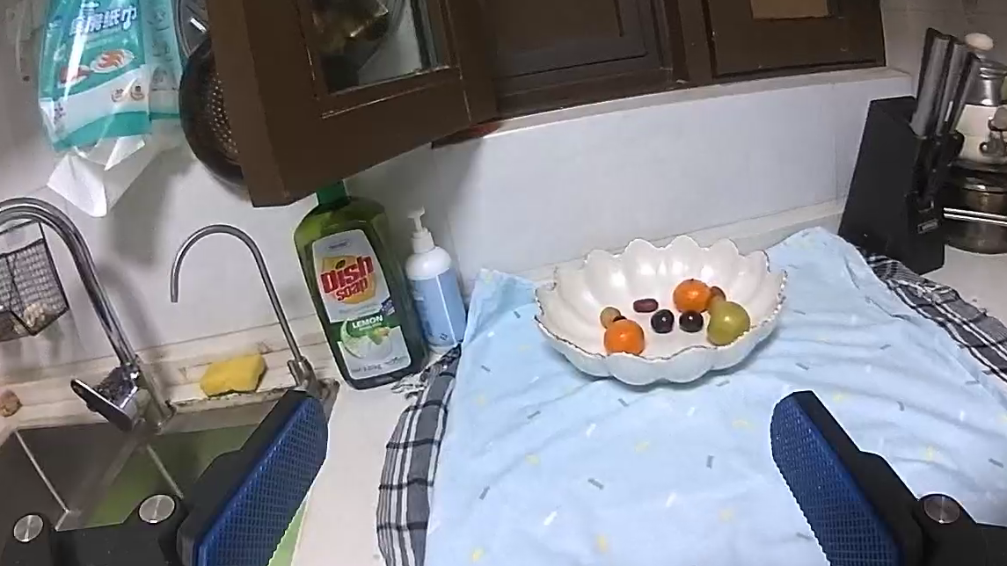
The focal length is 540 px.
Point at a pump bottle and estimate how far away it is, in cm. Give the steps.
Pixel: (434, 286)
Endpoints: (414, 217), (453, 347)
Size in pixels = sqrt((453 - 414)^2 + (347 - 217)^2) = 136 px
Actual size ≈ 16.9 cm
Distance = focal length * actual size / size in pixels = 540 * 16.9 / 136 = 67.1 cm
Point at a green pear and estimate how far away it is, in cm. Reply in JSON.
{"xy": [729, 322], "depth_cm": 54.2}
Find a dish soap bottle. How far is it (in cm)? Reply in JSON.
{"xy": [358, 303], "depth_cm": 57.9}
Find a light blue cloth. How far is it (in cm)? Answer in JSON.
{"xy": [644, 523], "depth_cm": 36.9}
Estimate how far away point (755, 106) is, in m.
0.705
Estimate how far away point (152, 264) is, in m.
0.632
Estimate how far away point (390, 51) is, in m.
0.593
